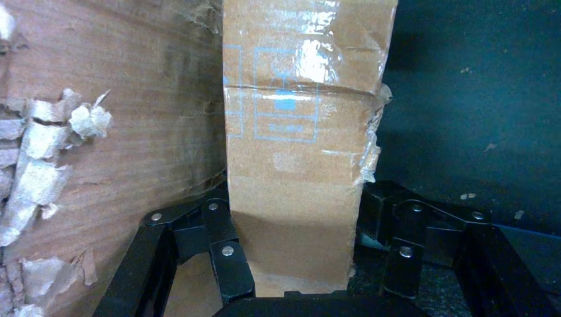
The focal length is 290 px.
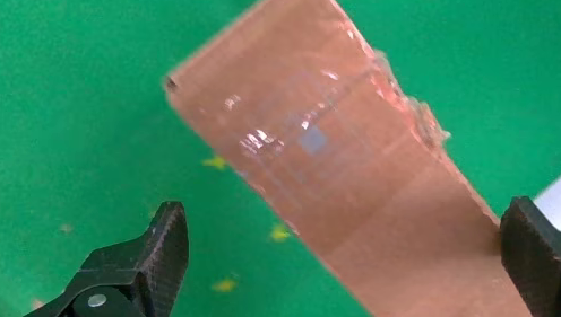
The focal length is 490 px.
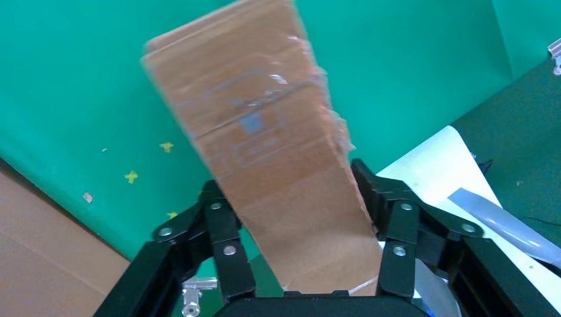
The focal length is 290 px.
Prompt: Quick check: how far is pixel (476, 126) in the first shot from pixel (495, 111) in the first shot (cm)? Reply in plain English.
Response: Roughly 1.7 cm.

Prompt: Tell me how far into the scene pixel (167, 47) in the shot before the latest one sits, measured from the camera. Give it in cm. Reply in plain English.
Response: Somewhere near 35.0 cm.

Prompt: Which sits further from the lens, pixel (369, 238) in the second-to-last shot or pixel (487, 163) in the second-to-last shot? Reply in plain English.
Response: Pixel (487, 163) in the second-to-last shot, it's more distant.

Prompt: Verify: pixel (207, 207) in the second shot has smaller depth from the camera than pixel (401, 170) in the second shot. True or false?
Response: false

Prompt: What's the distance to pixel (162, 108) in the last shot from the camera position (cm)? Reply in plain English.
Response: Estimated at 29.8 cm.

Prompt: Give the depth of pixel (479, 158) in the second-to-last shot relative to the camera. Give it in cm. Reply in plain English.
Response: 41.5 cm from the camera.

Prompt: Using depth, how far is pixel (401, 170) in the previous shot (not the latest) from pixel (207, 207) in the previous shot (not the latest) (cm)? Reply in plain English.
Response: Estimated: 23.4 cm.

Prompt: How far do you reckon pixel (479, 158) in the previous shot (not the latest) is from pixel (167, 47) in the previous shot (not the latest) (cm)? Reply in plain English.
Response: It comes to 26.8 cm.

